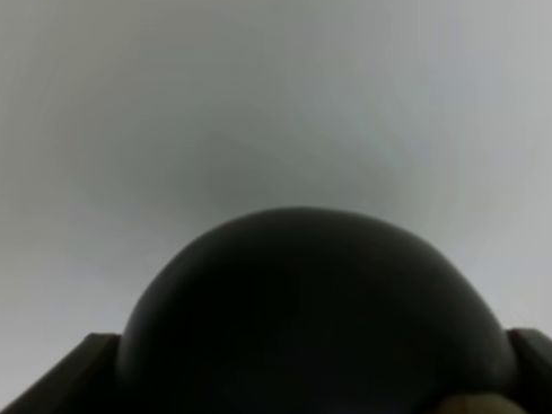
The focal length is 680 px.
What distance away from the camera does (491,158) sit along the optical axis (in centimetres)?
14.4

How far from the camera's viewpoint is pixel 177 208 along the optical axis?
0.494 feet

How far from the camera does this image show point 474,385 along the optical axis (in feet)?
0.28

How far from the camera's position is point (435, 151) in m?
0.14

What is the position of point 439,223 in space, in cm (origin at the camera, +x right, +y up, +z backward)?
(3.6, -0.4, -14.9)

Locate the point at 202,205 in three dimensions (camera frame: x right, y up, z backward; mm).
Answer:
(-16, 0, -150)

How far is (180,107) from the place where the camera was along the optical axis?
0.470 ft

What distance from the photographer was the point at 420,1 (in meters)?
0.13

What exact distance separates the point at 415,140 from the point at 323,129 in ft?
0.06

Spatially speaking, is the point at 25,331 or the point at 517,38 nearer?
the point at 517,38

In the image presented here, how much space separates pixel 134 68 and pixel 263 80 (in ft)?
0.09

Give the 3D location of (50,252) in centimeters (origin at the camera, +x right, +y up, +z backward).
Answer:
(-5.1, -1.0, -15.6)

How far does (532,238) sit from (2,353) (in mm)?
124

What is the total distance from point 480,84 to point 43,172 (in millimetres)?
94

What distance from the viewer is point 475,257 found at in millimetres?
152

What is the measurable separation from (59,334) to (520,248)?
106mm

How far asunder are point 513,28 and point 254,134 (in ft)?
0.18

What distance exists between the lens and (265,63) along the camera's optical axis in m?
0.14

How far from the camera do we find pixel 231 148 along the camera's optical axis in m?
0.15
